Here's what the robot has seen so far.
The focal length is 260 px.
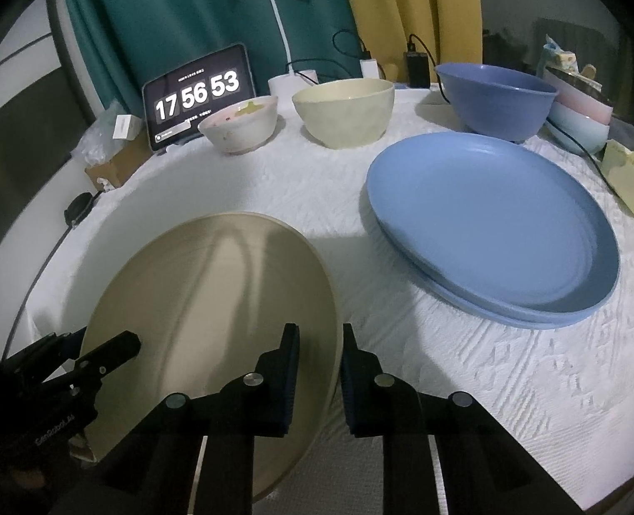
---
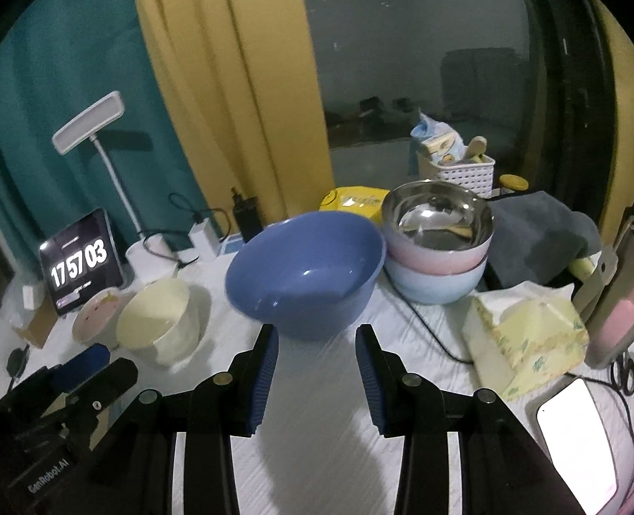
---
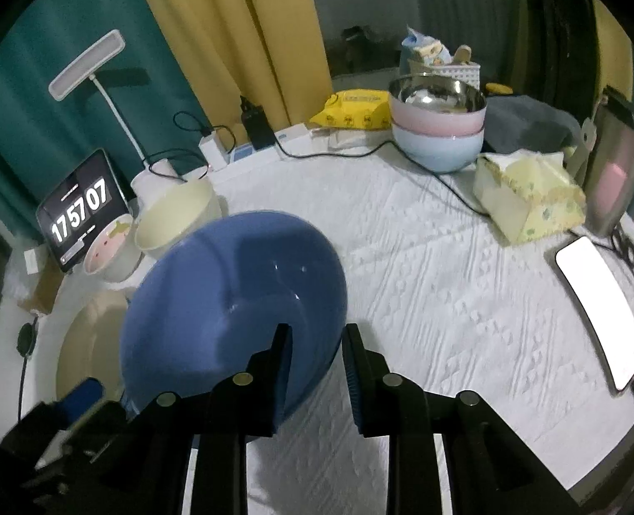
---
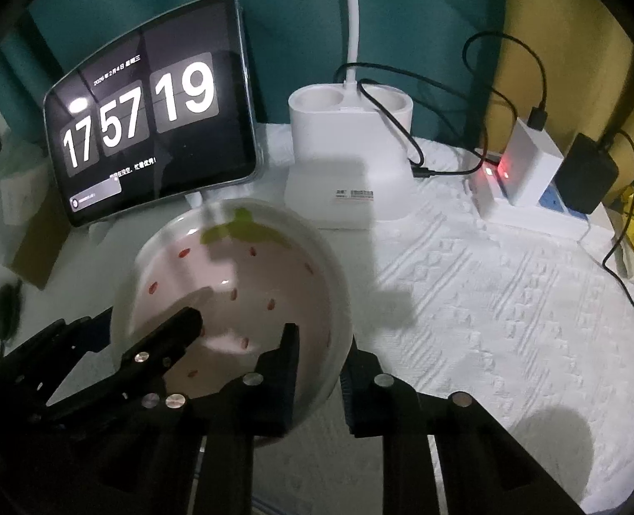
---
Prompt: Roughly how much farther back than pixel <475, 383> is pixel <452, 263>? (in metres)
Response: about 0.042 m

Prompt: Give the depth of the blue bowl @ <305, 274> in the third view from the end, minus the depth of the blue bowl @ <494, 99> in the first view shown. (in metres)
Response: 0.155 m

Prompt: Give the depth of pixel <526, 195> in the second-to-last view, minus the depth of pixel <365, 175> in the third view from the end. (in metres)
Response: -0.502 m

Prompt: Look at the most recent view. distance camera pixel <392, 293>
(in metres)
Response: about 0.155 m

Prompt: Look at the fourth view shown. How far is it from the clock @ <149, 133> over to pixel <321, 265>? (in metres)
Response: about 0.192 m

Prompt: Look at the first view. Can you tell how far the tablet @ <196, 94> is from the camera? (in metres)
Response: about 0.400 m

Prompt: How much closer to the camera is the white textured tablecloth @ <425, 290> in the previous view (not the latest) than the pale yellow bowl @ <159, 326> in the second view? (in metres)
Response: 0.114 m

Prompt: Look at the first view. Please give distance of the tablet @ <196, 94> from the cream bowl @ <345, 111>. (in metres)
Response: about 0.372 m

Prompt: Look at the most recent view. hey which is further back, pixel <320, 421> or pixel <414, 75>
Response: pixel <414, 75>

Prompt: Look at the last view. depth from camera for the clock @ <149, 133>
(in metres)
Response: about 0.168 m

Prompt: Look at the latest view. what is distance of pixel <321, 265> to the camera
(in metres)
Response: about 0.113 m

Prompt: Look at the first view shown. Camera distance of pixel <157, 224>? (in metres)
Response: about 0.252 m

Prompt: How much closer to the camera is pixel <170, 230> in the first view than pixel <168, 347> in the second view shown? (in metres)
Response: 0.059 m

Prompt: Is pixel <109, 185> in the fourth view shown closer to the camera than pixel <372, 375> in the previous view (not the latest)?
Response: no

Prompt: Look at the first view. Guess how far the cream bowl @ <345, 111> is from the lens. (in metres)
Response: about 0.222 m

